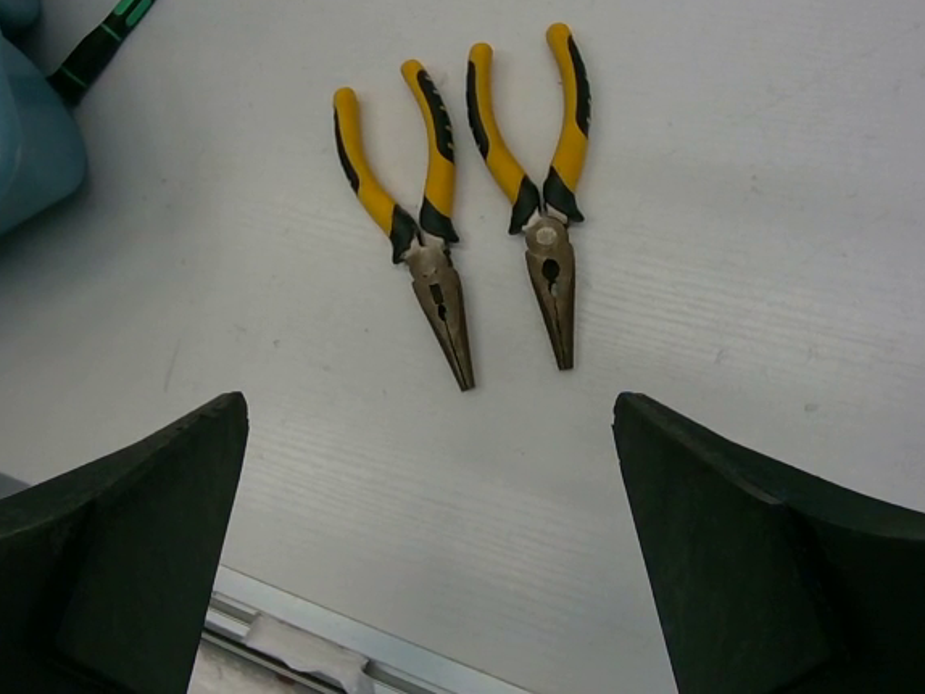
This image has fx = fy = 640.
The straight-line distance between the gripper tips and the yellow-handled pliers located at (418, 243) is 0.162 m.
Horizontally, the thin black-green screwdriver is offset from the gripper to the left.
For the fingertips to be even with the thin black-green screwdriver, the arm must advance 0.283 m.
